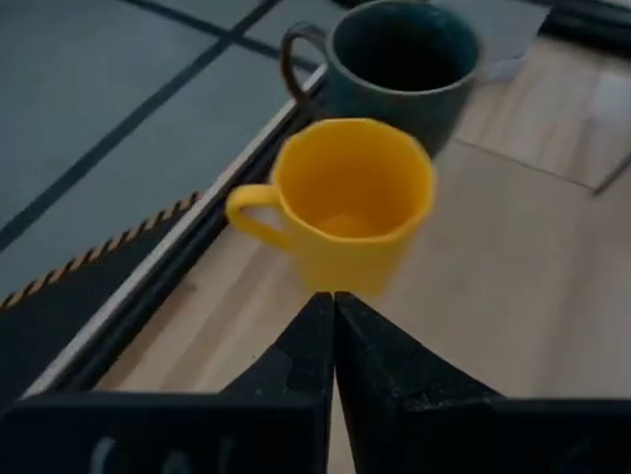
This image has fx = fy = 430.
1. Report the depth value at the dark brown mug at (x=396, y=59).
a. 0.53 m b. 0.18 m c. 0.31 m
c
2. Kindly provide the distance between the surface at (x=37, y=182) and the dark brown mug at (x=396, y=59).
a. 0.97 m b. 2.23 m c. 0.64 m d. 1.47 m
d
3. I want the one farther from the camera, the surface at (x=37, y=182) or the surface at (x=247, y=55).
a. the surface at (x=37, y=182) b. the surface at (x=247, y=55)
b
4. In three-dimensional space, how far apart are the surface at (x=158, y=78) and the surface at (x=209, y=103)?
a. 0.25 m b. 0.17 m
a
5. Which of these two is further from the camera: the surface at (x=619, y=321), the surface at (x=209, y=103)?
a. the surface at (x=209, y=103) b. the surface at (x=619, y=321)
a
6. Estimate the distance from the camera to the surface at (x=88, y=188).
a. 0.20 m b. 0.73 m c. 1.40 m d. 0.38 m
c
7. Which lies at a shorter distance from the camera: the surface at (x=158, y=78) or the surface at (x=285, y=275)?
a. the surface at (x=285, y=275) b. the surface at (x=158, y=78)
a
